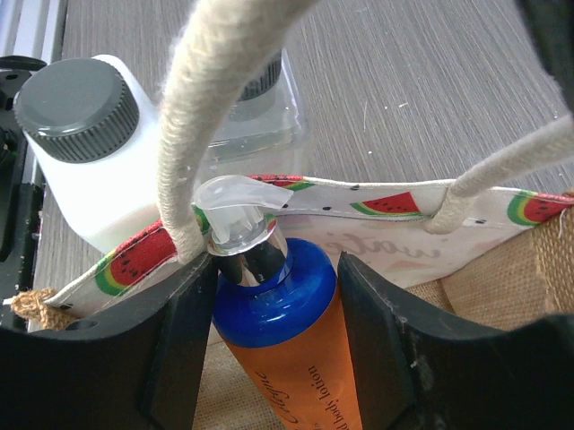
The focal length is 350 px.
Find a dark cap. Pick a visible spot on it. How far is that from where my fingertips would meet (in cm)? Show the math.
Where the fingertips would meet: pixel (277, 261), depth ≈ 14.9 cm
Dark cap: pixel (76, 107), depth ≈ 11.0 cm
Forward = object depth - fingertip depth = 11.0 - 14.9 = -3.9 cm
Right of the fingertips ≈ -6.3 cm
Down from the fingertips ≈ -5.3 cm
Straight-line distance = sqrt(forward^2 + right^2 + down^2) = sqrt((-3.9)^2 + (-6.3)^2 + (-5.3)^2) = 9.1 cm
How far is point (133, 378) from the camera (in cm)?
7.0
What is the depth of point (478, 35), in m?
0.38
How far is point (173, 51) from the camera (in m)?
0.37
